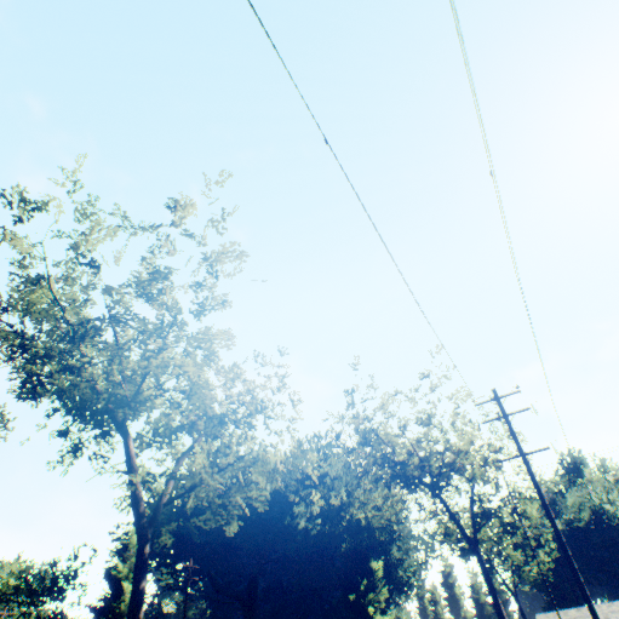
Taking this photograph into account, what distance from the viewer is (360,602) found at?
176 ft

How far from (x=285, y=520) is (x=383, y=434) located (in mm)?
26804

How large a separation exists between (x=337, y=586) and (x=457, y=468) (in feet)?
97.4

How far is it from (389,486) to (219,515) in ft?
81.9

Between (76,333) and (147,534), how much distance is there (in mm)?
8466

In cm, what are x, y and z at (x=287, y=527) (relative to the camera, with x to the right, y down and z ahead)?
(-299, 3266, 5757)

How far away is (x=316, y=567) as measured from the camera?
53354mm

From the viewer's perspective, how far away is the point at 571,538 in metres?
56.7

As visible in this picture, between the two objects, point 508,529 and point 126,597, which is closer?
point 508,529

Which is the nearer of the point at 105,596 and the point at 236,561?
the point at 105,596

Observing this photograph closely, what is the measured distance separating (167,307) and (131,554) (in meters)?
43.4

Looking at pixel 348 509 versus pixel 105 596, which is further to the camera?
pixel 348 509

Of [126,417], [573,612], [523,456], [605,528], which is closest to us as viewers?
[523,456]

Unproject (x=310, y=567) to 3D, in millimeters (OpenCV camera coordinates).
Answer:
(396, 36244, 53779)

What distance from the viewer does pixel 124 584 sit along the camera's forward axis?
43.4 m

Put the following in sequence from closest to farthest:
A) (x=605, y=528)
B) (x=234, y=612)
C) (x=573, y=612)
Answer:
(x=573, y=612) < (x=605, y=528) < (x=234, y=612)

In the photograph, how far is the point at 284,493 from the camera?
212 feet

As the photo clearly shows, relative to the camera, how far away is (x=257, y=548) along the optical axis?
58.9 m

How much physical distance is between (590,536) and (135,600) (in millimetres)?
66424

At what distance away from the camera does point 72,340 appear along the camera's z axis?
1508 centimetres

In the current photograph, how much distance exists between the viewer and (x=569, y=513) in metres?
56.8

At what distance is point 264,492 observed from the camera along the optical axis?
20128 millimetres

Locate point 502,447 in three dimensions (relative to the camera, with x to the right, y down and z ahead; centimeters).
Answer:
(2299, 1655, 4443)
